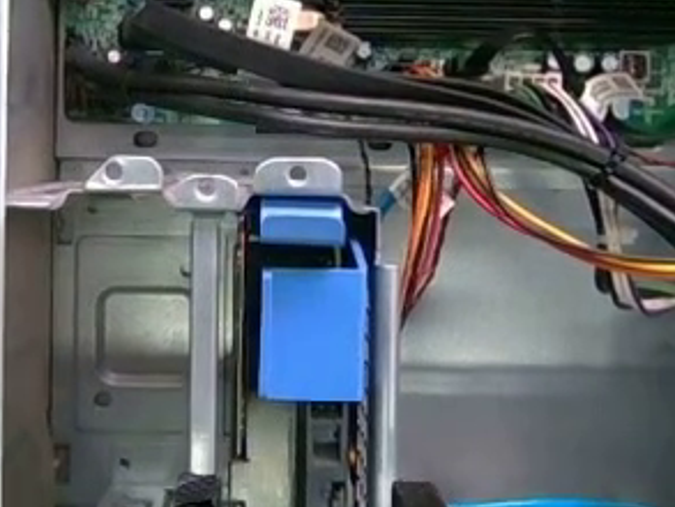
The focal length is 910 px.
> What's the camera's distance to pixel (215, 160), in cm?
32.1 centimetres
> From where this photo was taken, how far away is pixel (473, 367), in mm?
346 millimetres
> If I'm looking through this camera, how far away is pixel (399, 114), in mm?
250 millimetres
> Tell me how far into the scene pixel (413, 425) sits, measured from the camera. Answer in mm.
346 millimetres
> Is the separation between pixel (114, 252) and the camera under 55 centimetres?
Yes
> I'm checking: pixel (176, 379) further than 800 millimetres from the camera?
No
